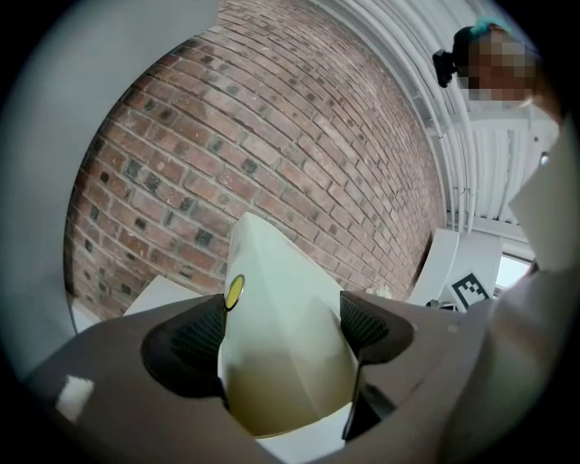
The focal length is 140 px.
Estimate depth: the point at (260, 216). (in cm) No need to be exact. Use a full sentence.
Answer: The camera's distance to the point at (260, 216) comes out to 39 centimeters.
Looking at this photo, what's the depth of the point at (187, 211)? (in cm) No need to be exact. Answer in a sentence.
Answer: The range from the camera to the point at (187, 211) is 31 centimeters.
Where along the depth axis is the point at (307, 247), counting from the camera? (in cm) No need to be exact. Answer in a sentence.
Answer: The point at (307, 247) has a depth from the camera of 47 centimeters.
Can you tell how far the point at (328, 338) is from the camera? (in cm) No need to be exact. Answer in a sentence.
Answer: The point at (328, 338) lies at roughly 7 centimeters from the camera.
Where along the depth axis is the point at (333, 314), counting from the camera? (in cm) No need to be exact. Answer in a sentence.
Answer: The range from the camera to the point at (333, 314) is 8 centimeters.
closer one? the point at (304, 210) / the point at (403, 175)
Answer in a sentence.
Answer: Of the two, the point at (304, 210) and the point at (403, 175), the one nearest the camera is the point at (304, 210).
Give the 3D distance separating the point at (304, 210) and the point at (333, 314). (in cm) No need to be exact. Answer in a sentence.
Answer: Going straight from the point at (304, 210) to the point at (333, 314) covers 38 centimeters.
